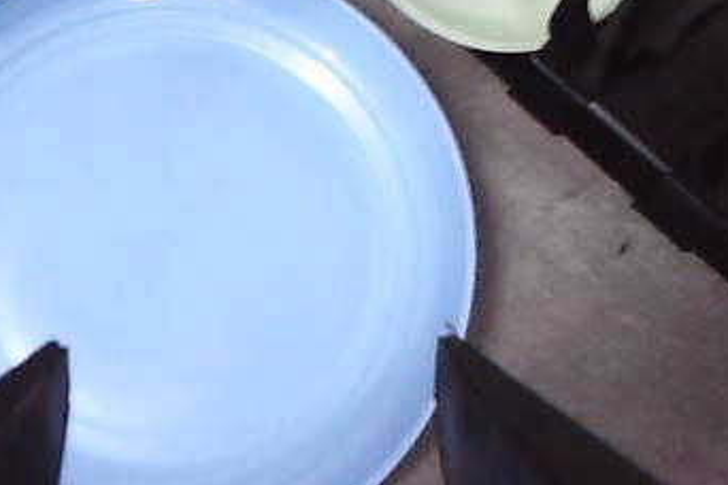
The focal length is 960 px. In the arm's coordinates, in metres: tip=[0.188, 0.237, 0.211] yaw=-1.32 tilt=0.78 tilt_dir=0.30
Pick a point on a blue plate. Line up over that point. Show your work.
Blue plate: at (156, 249)
Where the gripper would land: (273, 475)
Offset right in the picture ~ -0.039 m
Offset up in the picture ~ 0.071 m
Picture right, in the arm's axes = (cos(yaw), sin(yaw)) = (cos(-1.32), sin(-1.32)) = (0.248, -0.969)
Picture up, in the arm's axes = (-sin(yaw), cos(yaw)) = (0.969, 0.248)
Move = offset right * picture right + offset up * picture up = -0.039 * (0.248, -0.969) + 0.071 * (0.969, 0.248) = (0.059, 0.055) m
Goal = tip + move = (0.188, 0.237) + (0.059, 0.055) = (0.247, 0.292) m
Length of the move = sqrt(0.059**2 + 0.055**2) = 0.081 m
Already lined up (within 0.02 m)? 0.081 >= 0.02, so no
